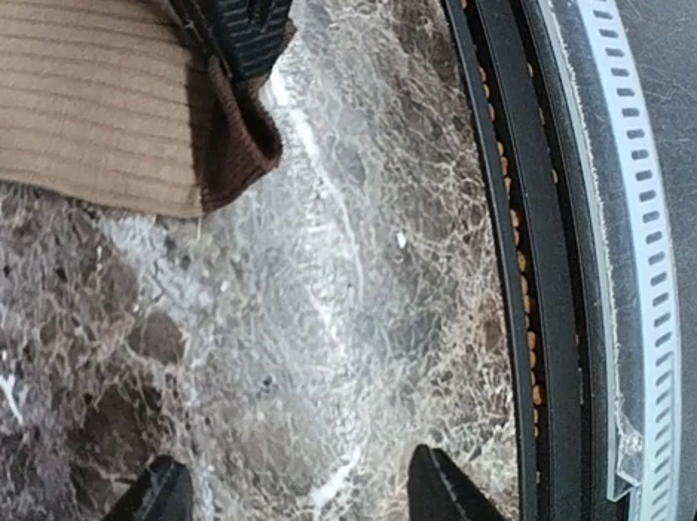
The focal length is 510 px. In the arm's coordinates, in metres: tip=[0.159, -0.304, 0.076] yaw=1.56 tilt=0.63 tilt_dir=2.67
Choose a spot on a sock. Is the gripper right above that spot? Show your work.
Sock: at (20, 79)
Spot straight below the gripper: (239, 404)
Gap right in the image ≈ -0.071 m
Gap up in the image ≈ 0.102 m
Image right, in the arm's axes = (cos(yaw), sin(yaw)) = (cos(1.56), sin(1.56)) = (0.011, 1.000)
Image up, in the arm's axes = (-sin(yaw), cos(yaw)) = (-1.000, 0.011)
Move = gap right × image right + gap up × image up = -0.071 × (0.011, 1.000) + 0.102 × (-1.000, 0.011) = (-0.103, -0.070) m
Target = tip + move = (0.159, -0.304) + (-0.103, -0.070) = (0.056, -0.374) m
Length of the move = √((-0.103)² + (-0.070)²) = 0.125 m
Lined up (within 0.02 m)? 0.125 ≥ 0.02, so no
